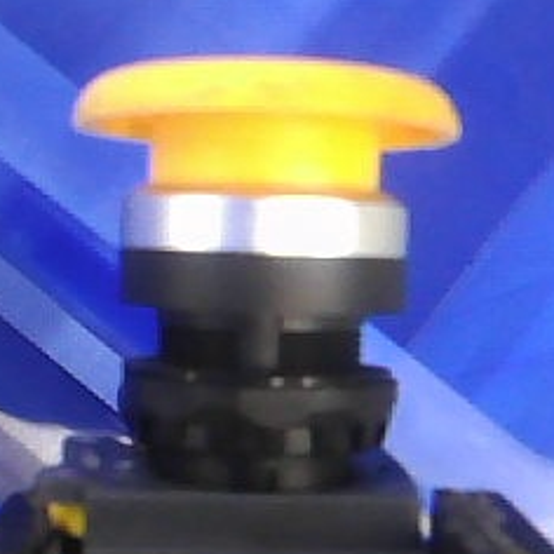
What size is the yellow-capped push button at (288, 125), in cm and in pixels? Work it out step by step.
Physical span ≈ 3.8 cm
Edge pixels: (75, 121), (458, 129)
Span in pixels = √((458 - 75)² + (129 - 121)²) = 383 px
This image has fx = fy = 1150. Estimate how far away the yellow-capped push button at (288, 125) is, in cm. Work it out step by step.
Distance = focal length × physical span / span in pixels = 1150 × 3.8 / 383 = 11.4 cm
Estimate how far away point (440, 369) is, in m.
0.296
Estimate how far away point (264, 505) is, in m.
0.107
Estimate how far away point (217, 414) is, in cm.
10.8
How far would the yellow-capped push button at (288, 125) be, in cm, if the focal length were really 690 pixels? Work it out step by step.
Distance = focal length × physical span / span in pixels = 690 × 3.8 / 383 = 6.8 cm
